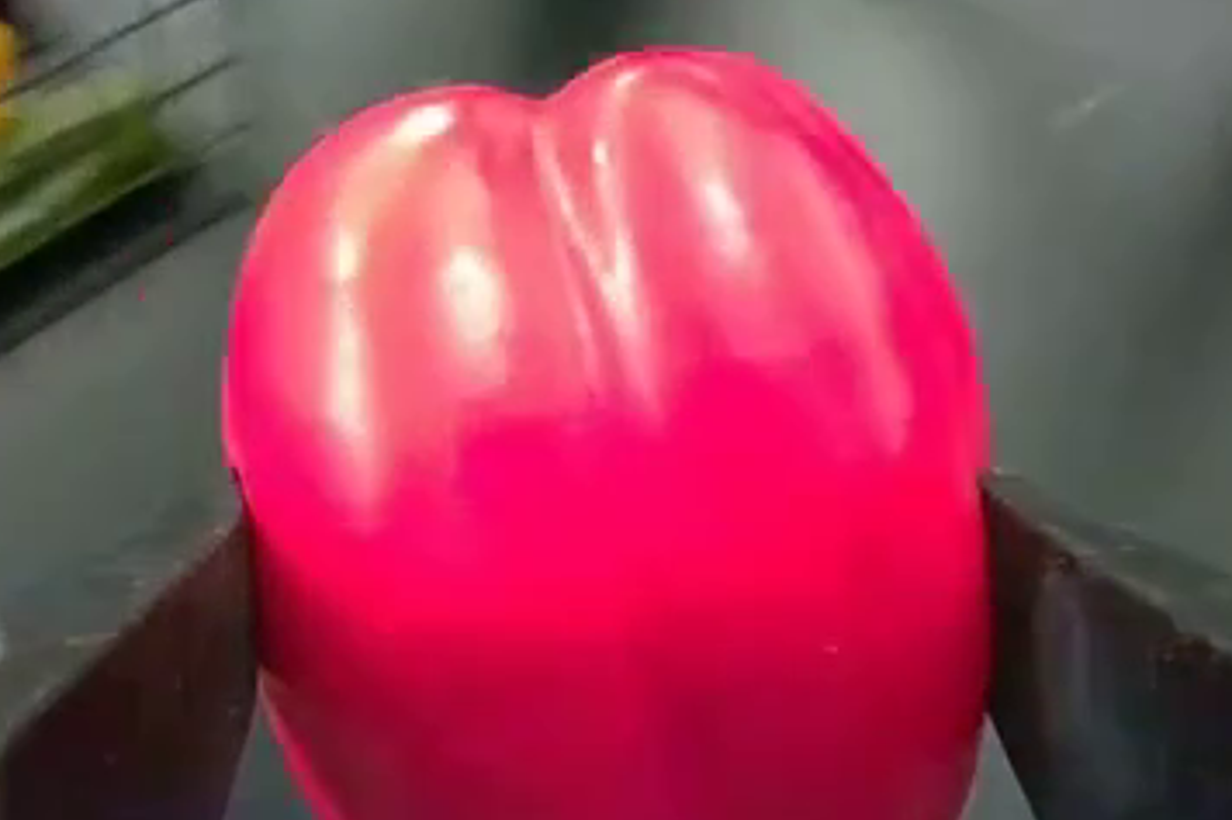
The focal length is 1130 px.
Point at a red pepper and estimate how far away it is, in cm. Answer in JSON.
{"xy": [600, 396], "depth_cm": 8.7}
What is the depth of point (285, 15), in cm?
47.3
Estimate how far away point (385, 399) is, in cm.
8.9
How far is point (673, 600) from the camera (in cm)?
8.7
